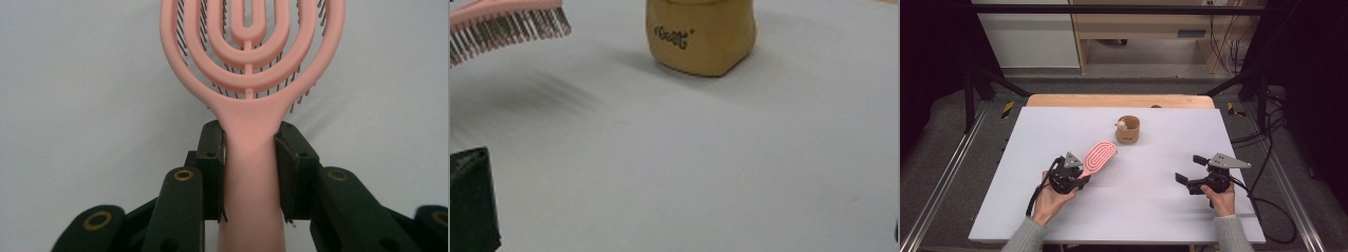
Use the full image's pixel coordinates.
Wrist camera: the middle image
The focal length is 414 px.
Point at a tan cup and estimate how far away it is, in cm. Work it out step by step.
Location: (699, 8)
Edge pixels: (645, 11), (751, 9)
Size in pixels = sqrt((751 - 645)^2 + (11 - 9)^2) = 106 px
Actual size ≈ 7.6 cm
Distance from the camera = focal length * actual size / size in pixels = 414 * 7.6 / 106 = 29.7 cm
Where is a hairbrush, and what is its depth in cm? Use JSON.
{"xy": [485, 25], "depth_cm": 27.4}
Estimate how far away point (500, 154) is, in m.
0.277
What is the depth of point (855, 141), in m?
0.230
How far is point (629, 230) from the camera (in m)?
0.208
